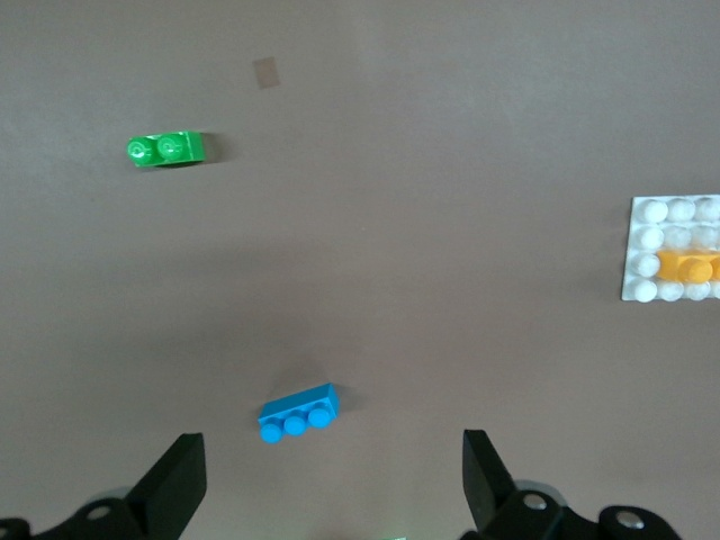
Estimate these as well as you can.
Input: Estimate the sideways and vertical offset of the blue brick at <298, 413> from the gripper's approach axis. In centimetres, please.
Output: Aligning the claw with the blue brick at <298, 413> in the tool frame takes 7.0 cm to the left and 13.9 cm down.
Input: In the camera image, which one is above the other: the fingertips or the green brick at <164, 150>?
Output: In the camera image, the green brick at <164, 150> is above the fingertips.
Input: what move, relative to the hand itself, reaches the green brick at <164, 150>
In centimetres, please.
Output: Move the gripper 19.3 cm to the left, 16.4 cm up and 29.2 cm forward.
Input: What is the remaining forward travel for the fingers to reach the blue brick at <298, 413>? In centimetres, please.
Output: Estimated 35.7 cm.
